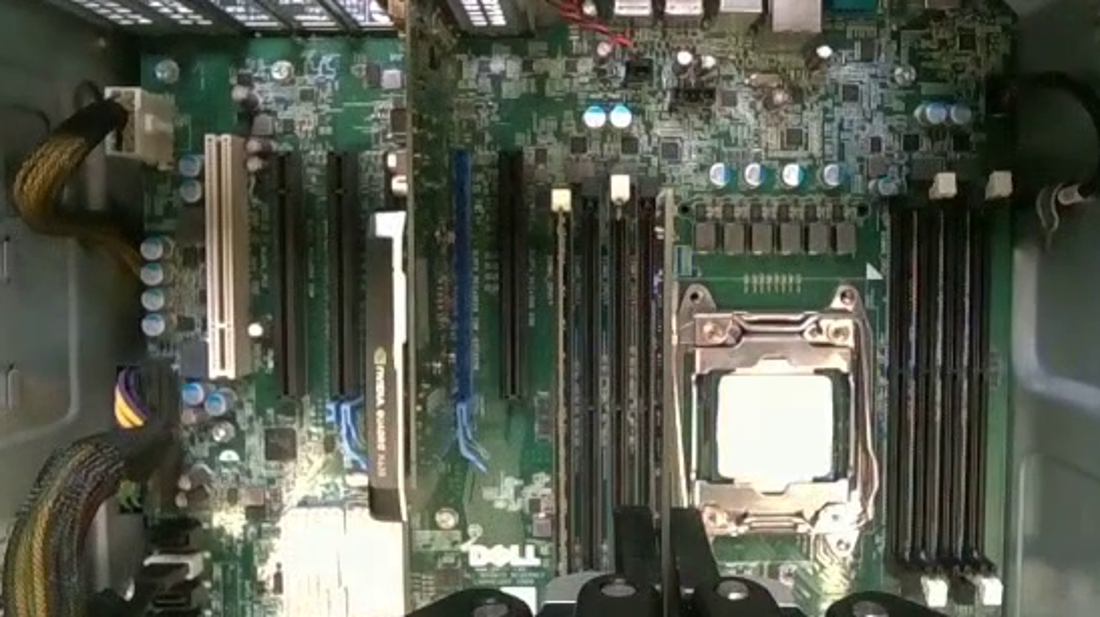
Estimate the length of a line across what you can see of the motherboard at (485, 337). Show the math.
Real size ≈ 31.8 cm
Edge pixels: (149, 355), (1007, 310)
Size in the image = √((1007 − 149)² + (355 − 310)²) = 859 px
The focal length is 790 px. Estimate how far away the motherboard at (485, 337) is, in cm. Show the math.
Depth = focal length × real size / size in the image = 790 × 31.8 / 859 = 29.2 cm
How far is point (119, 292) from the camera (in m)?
0.282
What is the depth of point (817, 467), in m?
0.290
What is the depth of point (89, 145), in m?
0.224
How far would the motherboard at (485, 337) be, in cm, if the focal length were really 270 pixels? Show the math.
Depth = focal length × real size / size in the image = 270 × 31.8 / 859 = 10.0 cm
